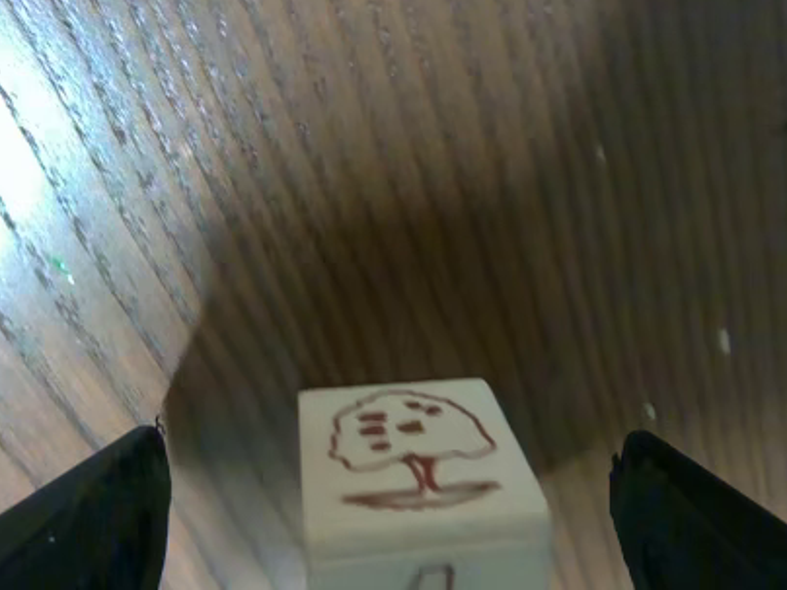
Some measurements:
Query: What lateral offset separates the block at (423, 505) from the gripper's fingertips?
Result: 5 mm to the right
